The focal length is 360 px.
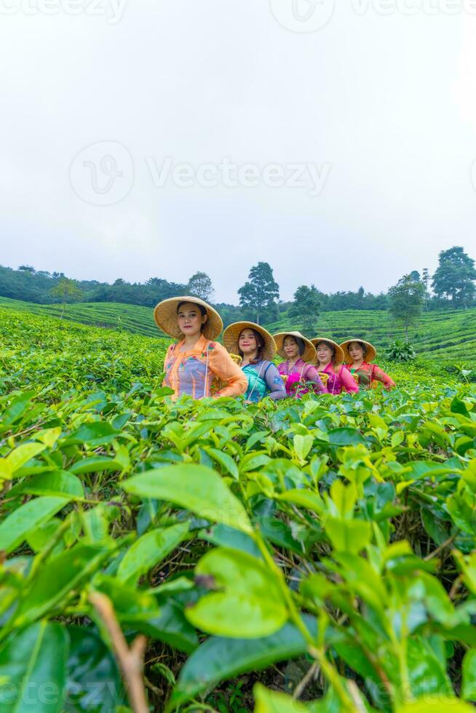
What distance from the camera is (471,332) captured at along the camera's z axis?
835 inches

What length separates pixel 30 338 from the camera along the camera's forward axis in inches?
224

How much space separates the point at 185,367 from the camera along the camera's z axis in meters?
2.65

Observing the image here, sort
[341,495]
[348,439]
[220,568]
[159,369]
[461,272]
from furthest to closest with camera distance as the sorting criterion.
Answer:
[461,272] > [159,369] > [348,439] > [341,495] > [220,568]

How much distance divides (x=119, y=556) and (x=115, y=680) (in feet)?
0.38

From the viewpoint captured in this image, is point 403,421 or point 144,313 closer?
point 403,421

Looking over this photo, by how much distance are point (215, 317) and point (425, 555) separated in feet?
8.13

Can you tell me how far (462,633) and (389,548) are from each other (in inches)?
3.5

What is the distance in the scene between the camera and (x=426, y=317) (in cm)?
3152

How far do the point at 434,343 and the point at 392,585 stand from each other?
82.3 feet

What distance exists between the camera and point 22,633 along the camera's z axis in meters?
0.27

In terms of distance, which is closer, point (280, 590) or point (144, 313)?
point (280, 590)

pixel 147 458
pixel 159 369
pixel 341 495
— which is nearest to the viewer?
pixel 341 495

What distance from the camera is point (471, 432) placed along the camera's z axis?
33.4 inches

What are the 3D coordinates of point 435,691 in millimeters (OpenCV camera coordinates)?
(158, 268, 290)

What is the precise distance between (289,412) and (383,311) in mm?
39486

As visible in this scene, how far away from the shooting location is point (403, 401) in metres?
1.53

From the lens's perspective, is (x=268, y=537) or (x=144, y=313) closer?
(x=268, y=537)

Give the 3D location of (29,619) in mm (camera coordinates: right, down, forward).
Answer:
(-161, 203, 280)

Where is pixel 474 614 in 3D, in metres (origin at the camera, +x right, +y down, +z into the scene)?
(0.28, 0.30, 0.42)

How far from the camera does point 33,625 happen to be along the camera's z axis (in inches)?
10.8

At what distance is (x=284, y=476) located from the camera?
1.82 feet

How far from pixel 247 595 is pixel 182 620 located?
114mm
